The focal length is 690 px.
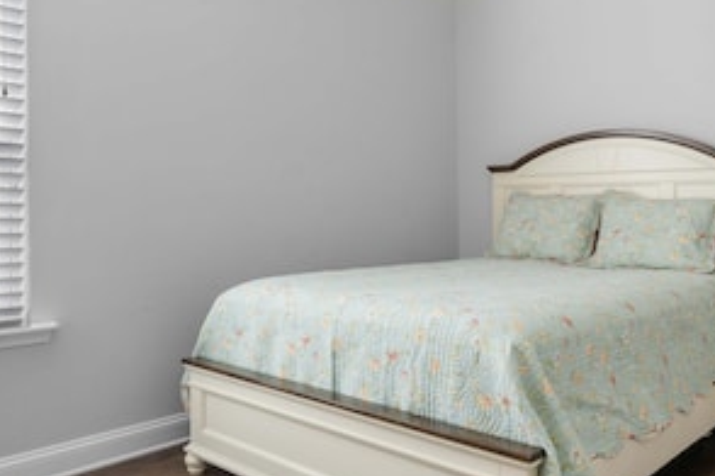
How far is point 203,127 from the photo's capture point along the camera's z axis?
308 centimetres

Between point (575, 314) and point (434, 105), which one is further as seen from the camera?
point (434, 105)

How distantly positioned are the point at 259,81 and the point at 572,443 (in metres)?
2.23

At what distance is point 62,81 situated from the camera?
2.68 metres

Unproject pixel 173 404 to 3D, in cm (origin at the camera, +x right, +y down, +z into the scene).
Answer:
(-75, 70, 307)

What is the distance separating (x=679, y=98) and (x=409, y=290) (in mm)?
1939

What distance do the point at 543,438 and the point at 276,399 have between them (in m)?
0.98

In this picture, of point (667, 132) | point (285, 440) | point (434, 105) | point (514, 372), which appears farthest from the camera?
point (434, 105)

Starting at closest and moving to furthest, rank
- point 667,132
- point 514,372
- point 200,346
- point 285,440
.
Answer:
1. point 514,372
2. point 285,440
3. point 200,346
4. point 667,132

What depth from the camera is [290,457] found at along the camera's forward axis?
227 centimetres

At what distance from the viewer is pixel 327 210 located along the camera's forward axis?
3.59m

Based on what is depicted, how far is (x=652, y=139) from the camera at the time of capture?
131 inches

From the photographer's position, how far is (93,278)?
110 inches

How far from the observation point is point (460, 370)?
1792mm

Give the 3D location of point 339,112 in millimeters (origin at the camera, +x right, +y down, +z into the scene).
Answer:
(-75, -658, 3621)

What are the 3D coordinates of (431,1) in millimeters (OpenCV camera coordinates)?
(470, -1450, 4137)

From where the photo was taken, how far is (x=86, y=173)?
9.04 feet

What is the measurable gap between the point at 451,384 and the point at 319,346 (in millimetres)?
537

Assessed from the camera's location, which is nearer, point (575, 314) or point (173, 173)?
point (575, 314)

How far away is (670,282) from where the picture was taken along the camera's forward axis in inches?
99.6

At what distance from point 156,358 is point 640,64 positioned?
2728 millimetres

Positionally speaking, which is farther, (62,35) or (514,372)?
(62,35)

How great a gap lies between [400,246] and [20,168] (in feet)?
6.60
